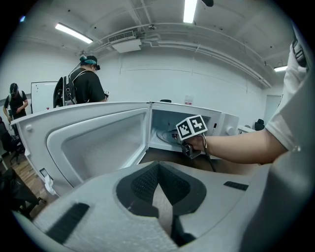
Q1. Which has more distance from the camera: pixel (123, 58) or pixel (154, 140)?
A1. pixel (123, 58)

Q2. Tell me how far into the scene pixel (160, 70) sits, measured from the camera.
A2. 217 cm

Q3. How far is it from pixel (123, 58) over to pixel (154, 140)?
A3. 344 cm

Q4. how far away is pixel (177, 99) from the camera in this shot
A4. 235 cm

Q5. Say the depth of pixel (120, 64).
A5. 224 cm

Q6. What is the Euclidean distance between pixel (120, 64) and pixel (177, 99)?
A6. 260 cm

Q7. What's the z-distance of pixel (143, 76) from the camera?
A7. 230 cm

